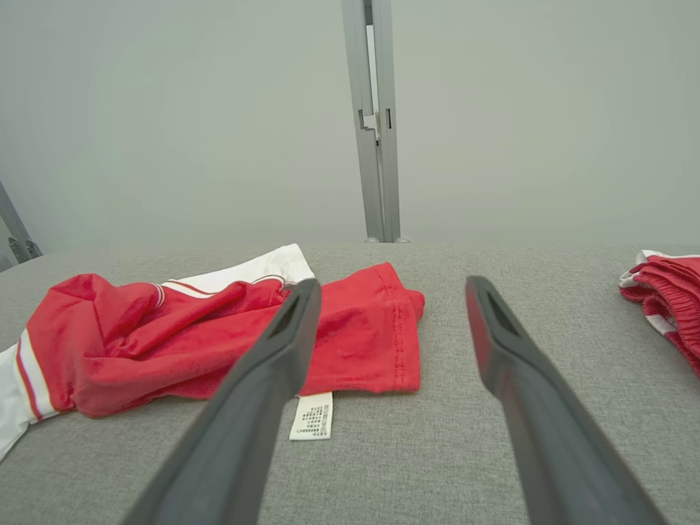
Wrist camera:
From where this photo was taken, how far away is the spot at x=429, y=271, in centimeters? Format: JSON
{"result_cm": 38.9}
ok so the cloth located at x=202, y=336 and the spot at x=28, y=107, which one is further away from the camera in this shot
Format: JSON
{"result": "spot at x=28, y=107"}
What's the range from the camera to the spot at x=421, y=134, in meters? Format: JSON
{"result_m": 0.675}
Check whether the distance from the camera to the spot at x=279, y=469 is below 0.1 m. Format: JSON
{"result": false}
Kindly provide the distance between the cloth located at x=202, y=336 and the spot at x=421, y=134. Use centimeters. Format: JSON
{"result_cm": 54.2}
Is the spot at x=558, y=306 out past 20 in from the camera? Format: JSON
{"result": false}
